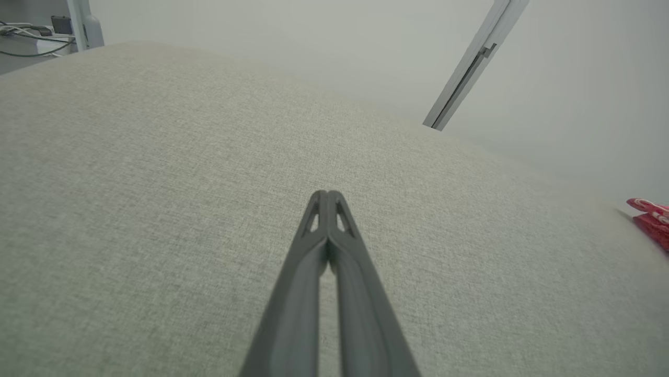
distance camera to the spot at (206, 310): 133 mm
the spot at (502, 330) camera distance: 179 mm
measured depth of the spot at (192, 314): 130 mm
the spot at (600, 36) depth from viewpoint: 561 mm
